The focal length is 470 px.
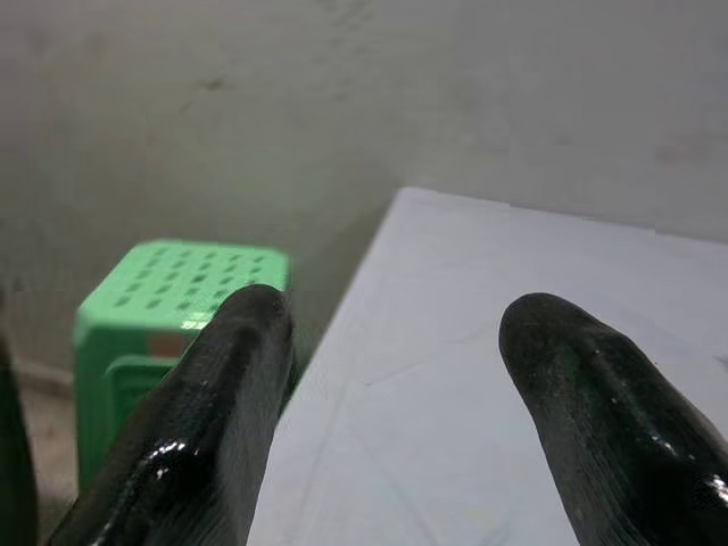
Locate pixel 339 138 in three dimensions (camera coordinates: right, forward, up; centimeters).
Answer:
(-4.9, 82.5, 24.4)

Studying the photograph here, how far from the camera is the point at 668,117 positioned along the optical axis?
2.707 feet

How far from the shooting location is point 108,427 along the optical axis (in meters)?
0.64

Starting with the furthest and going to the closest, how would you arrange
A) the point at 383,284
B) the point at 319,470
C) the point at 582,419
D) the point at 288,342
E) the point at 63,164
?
the point at 63,164, the point at 383,284, the point at 319,470, the point at 288,342, the point at 582,419

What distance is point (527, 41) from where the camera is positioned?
0.82 metres

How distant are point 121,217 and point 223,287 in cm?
39.9

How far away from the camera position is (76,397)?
0.62 m

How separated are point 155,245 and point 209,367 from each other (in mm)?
774

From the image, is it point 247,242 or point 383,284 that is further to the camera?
point 247,242

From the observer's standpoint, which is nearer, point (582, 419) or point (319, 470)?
point (582, 419)

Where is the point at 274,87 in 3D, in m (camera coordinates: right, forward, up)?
(-0.161, 0.803, 0.328)

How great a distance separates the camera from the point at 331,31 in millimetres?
786

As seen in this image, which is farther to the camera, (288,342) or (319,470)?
(319,470)

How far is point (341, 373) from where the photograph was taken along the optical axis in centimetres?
29.4

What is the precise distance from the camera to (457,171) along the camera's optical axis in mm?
849

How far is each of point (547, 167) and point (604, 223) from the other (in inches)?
5.83

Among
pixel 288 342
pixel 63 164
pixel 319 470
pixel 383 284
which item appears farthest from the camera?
pixel 63 164

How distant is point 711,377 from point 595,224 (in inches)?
21.27

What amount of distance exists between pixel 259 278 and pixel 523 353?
65.4 centimetres

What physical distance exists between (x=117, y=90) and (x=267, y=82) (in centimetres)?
27.6

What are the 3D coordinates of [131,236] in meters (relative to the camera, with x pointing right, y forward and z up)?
(-0.477, 0.933, 0.079)

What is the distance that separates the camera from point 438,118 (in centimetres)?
82.9

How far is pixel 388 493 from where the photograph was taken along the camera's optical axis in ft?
0.71
